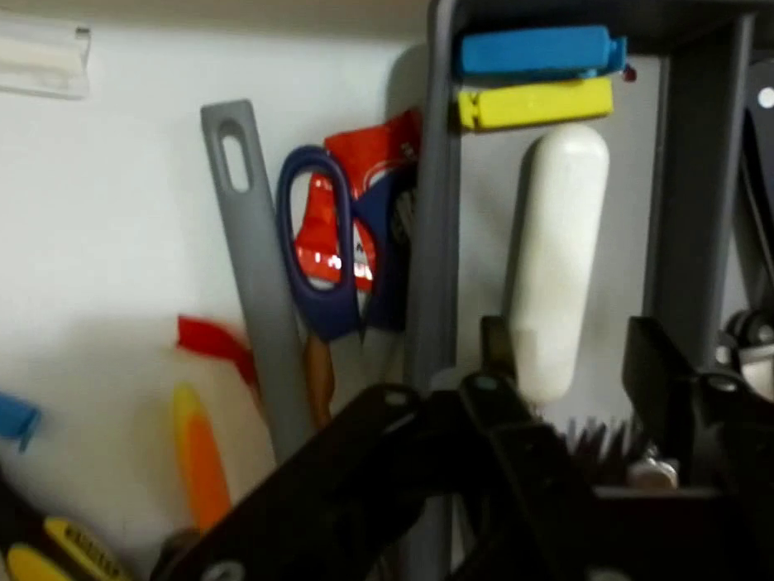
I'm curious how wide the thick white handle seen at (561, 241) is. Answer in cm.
2.9
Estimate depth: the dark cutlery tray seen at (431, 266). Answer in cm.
21.6
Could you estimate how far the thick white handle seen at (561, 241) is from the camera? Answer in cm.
24.0
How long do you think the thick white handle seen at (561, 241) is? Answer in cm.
11.3
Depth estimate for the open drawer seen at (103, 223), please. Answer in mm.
248
